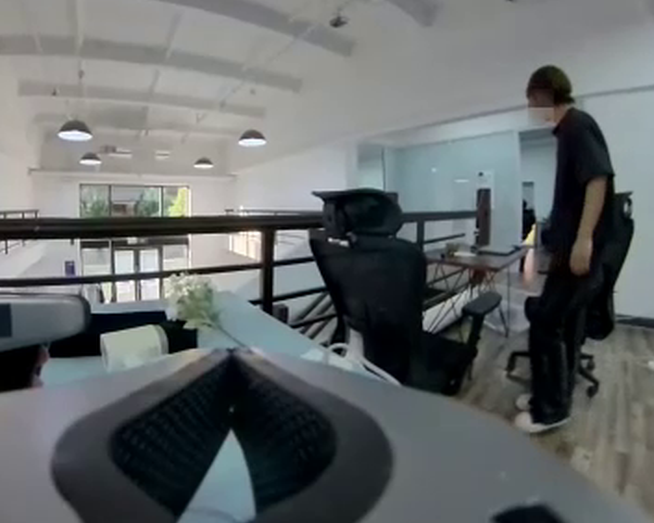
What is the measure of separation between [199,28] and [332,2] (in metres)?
1.945

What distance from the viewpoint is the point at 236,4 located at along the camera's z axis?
253.0cm

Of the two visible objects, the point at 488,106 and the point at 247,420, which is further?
the point at 488,106

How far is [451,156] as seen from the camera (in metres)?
4.814

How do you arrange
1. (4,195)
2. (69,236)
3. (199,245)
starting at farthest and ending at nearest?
(199,245)
(4,195)
(69,236)

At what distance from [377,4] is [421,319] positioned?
12.912 ft

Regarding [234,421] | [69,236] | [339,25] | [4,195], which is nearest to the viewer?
[234,421]

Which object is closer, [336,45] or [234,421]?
[234,421]

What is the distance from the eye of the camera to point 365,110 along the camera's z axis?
4308 mm

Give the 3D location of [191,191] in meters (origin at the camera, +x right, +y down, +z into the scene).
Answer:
(-3.013, -1.533, 5.655)

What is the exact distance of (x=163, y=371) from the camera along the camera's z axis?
8.1 centimetres

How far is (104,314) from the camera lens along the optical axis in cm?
59.7

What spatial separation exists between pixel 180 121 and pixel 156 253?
359.7 centimetres

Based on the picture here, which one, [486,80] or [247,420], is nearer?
[247,420]

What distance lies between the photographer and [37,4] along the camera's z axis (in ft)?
4.016

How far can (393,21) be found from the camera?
10.613 feet

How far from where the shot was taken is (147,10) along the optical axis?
7.080 ft

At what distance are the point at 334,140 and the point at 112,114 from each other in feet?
15.033

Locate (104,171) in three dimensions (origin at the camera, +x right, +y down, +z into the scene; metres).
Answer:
(-4.738, -1.840, 4.536)

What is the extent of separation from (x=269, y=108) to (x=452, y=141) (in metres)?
3.935

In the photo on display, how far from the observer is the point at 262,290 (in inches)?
52.83

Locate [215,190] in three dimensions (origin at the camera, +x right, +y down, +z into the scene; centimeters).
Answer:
(-252.1, -162.3, 593.7)

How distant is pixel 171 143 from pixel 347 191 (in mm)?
6105
